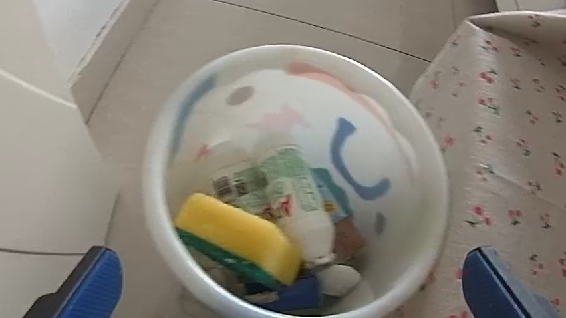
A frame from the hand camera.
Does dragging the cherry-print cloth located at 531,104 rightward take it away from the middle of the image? Yes
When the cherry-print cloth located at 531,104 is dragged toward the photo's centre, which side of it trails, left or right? Right
